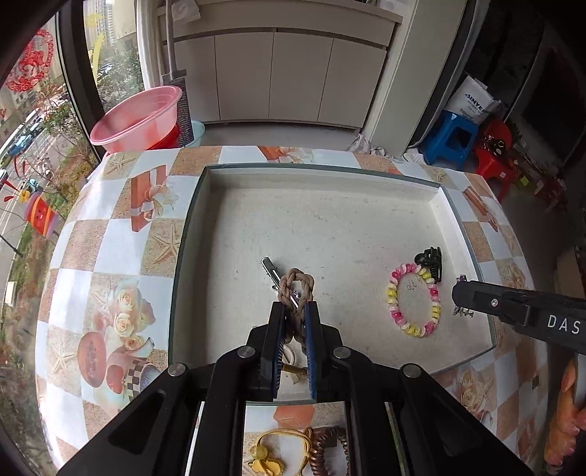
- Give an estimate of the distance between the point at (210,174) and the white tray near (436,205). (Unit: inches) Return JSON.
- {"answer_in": 11}
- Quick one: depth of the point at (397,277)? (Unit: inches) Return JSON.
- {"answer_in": 8}
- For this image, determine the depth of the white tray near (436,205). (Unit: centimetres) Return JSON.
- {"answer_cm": 26}
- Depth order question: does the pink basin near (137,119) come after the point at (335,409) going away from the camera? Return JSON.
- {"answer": true}
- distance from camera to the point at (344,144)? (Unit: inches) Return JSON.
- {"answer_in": 49}
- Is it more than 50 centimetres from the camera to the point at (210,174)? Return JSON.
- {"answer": false}
